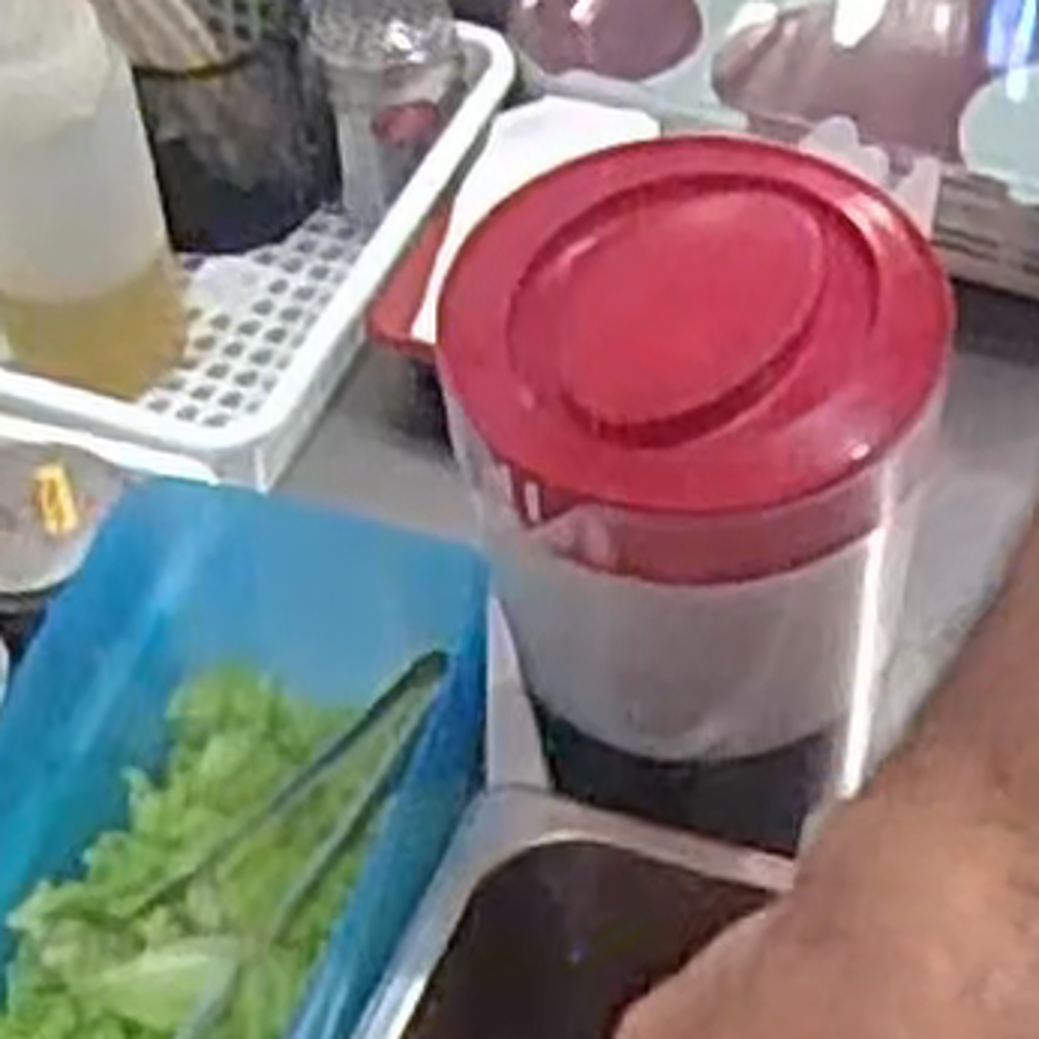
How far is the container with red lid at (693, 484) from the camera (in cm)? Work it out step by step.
Edge pixels: (705, 131), (705, 763)
Real size ≈ 18.4 cm
Size in the image = 763 − 131 = 632 px
Focal length ≈ 2210 px
Distance from the camera = focal length × real size ÷ size in the image = 2210 × 18.4 ÷ 632 = 64.3 cm
